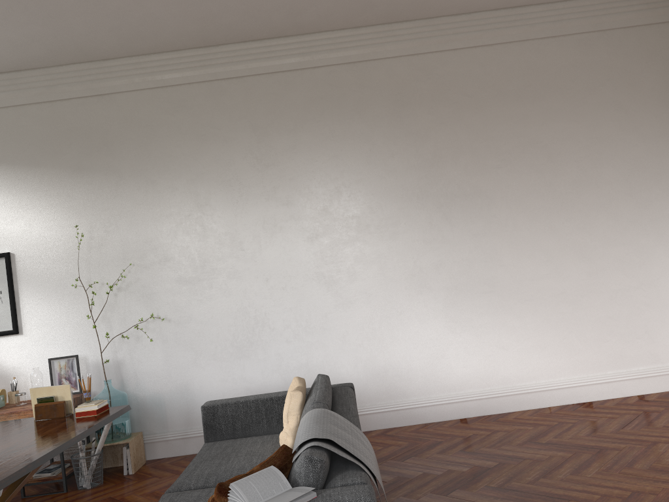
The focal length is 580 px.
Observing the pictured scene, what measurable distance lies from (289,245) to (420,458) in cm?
237

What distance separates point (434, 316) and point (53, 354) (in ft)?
12.4

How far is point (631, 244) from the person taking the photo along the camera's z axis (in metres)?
5.77

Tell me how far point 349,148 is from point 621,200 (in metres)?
2.76

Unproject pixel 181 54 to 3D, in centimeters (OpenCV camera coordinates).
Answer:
(-153, -209, 580)

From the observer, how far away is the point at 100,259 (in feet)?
18.9

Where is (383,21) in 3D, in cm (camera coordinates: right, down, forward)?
(49, -241, 576)

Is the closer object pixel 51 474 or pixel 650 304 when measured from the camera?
pixel 51 474

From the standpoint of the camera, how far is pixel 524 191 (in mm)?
5788

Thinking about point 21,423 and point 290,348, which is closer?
point 21,423

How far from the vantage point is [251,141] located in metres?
5.80

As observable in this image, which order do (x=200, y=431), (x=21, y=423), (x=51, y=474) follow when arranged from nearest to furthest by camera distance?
(x=21, y=423) → (x=51, y=474) → (x=200, y=431)

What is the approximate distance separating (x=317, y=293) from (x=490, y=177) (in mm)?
2089

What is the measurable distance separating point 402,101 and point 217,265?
2469 millimetres

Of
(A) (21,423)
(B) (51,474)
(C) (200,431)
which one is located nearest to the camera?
(A) (21,423)

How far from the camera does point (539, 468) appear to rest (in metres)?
4.07

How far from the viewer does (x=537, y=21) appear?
5.82 m

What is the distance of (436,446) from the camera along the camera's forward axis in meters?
4.88

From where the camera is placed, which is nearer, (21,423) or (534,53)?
(21,423)

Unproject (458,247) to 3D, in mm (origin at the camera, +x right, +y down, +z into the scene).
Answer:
(1233, -162, 5769)

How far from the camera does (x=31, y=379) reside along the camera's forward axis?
5434 mm

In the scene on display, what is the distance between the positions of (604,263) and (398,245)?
206 cm

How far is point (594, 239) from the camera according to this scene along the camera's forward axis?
5.77 meters
